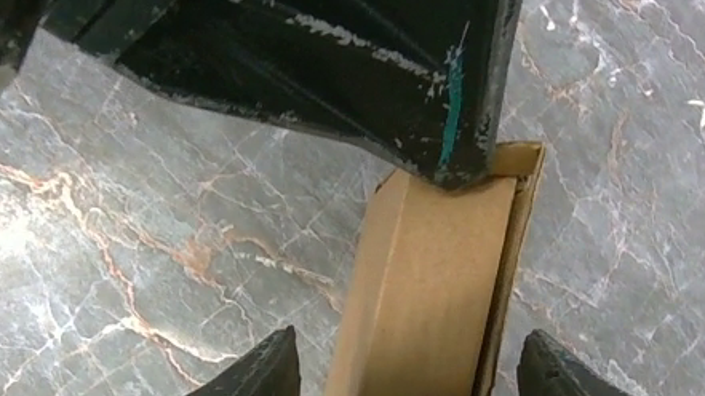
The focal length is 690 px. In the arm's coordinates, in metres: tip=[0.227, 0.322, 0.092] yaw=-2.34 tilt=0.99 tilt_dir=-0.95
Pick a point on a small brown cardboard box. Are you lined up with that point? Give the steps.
Small brown cardboard box: at (426, 305)
Spot straight below the gripper: (408, 344)
Offset right in the picture: about 0.004 m
Offset up in the picture: about 0.008 m
Picture right, in the arm's axes = (cos(yaw), sin(yaw)) = (cos(-2.34), sin(-2.34)) = (-0.696, -0.718)
Picture up, in the arm's axes = (-sin(yaw), cos(yaw)) = (0.718, -0.696)
Move = offset right * picture right + offset up * picture up = 0.004 * (-0.696, -0.718) + 0.008 * (0.718, -0.696) = (0.003, -0.008) m
Target = tip + move = (0.227, 0.322) + (0.003, -0.008) = (0.230, 0.314) m
Distance to move = sqrt(0.003^2 + (-0.008)^2) = 0.009 m
Lined up (within 0.02 m)? 0.009 < 0.02, so yes
